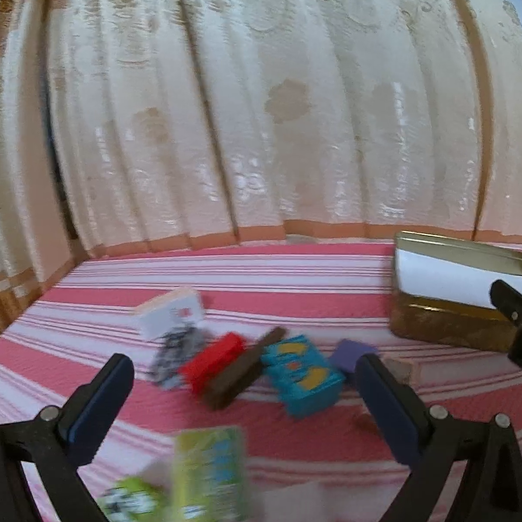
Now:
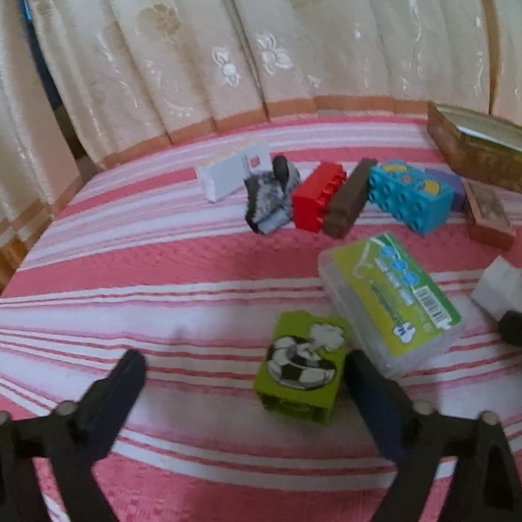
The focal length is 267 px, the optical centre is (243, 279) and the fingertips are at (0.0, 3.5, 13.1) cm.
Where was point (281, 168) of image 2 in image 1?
[187, 337]
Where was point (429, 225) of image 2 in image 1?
[302, 414]
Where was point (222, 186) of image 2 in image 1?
[154, 331]
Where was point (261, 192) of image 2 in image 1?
[168, 354]
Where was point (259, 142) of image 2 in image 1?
[189, 296]
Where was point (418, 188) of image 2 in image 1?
[296, 381]
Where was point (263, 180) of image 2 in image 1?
[174, 342]
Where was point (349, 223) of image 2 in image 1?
[227, 399]
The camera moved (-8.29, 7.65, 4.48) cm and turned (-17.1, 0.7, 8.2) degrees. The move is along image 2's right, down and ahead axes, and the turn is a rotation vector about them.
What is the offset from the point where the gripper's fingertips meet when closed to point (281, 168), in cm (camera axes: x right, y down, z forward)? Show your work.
Match in image 1: (187, 337)
Lens distortion: too large to triangulate
Depth ≈ 19.8 cm
Right of the camera ≈ 3.0 cm
Down from the camera ≈ -8.8 cm
From the fingertips = (right, down, depth) - fingertips = (3.0, -8.8, 19.8) - (0.0, 3.5, 13.1) = (3.0, -12.3, 6.7) cm
Between the fingers? no
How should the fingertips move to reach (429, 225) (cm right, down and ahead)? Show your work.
Match in image 1: (302, 414)
Lens distortion: too large to triangulate
Depth ≈ 15.8 cm
Right of the camera ≈ 13.6 cm
Down from the camera ≈ -3.9 cm
From the fingertips = (right, down, depth) - fingertips = (13.6, -3.9, 15.8) - (0.0, 3.5, 13.1) = (13.6, -7.4, 2.7) cm
Between the fingers? no
